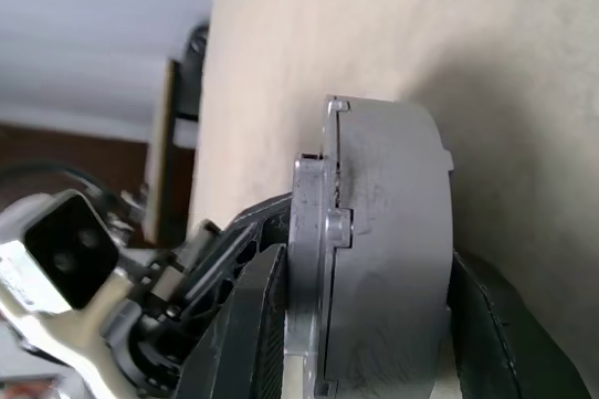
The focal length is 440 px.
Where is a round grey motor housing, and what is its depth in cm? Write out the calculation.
Pixel: (370, 240)
Opposite edges: (289, 260), (450, 265)
Span in the image = sqrt((450 - 289)^2 + (265 - 260)^2) = 161 px
Actual span: about 3.2 cm
Distance from the camera = focal length * actual span / span in the image = 440 * 3.2 / 161 = 8.7 cm
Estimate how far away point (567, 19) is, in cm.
9.2
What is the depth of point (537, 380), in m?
0.06
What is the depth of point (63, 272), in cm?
16.1
